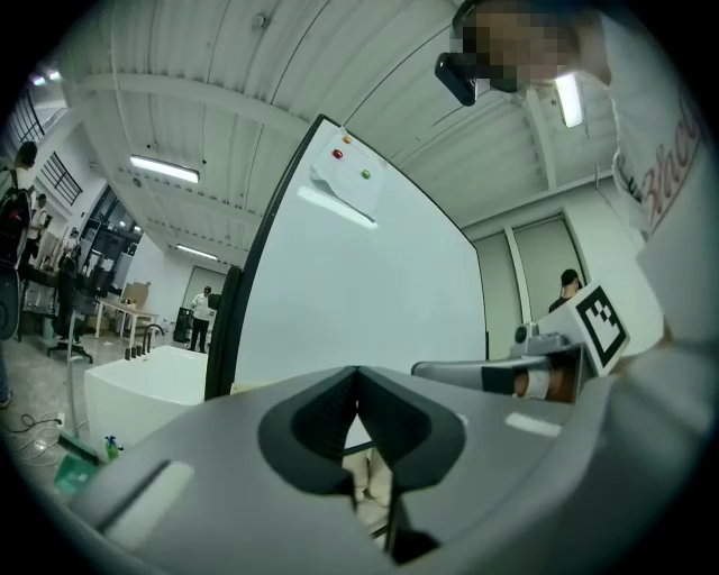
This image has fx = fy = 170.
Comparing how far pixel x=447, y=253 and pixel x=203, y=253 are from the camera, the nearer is pixel x=447, y=253.
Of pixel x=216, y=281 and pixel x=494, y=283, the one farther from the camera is pixel x=216, y=281.
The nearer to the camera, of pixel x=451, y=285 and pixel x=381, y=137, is pixel x=451, y=285.
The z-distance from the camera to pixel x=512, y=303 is 1.60 meters.
